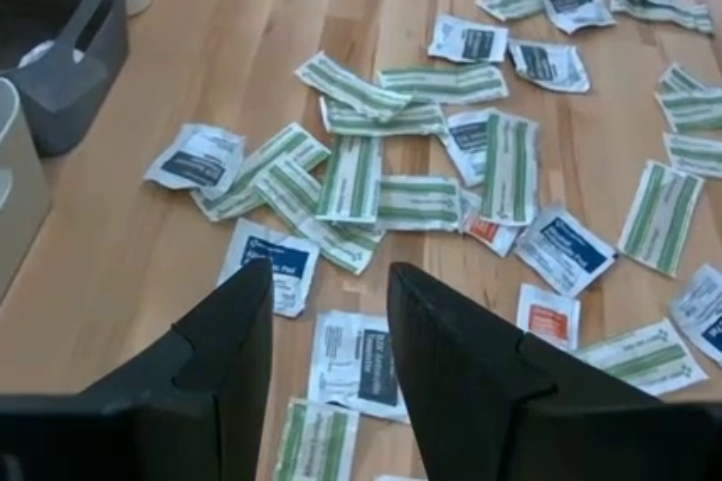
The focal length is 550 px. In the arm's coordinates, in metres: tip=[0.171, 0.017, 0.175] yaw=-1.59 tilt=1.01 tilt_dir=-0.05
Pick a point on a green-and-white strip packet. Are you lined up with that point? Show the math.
Green-and-white strip packet: pixel (313, 463)
Spot straight below the gripper: (293, 474)
Gap right in the image ≈ 0.009 m
Gap up in the image ≈ 0.005 m
Image right, in the arm's axes = (cos(yaw), sin(yaw)) = (cos(-1.59), sin(-1.59)) = (-0.019, -1.000)
Image up, in the arm's axes = (-sin(yaw), cos(yaw)) = (1.000, -0.019)
Move = gap right × image right + gap up × image up = 0.009 × (-0.019, -1.000) + 0.005 × (1.000, -0.019) = (0.005, -0.009) m
Target = tip + move = (0.171, 0.017) + (0.005, -0.009) = (0.176, 0.008) m
Length of the move = √(0.005² + (-0.009)²) = 0.010 m
Lined up (within 0.02 m)? 0.010 < 0.02, so yes
